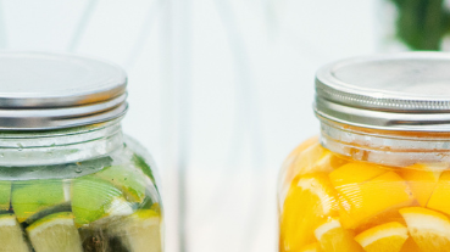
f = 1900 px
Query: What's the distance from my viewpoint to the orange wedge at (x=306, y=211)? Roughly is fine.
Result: It's 89 centimeters away.
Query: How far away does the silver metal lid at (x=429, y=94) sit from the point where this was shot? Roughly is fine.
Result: About 88 centimeters.
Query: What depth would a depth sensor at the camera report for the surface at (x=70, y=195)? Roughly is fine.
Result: I'd say 87 centimeters.
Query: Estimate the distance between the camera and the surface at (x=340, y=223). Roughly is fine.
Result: Looks like 88 centimeters.
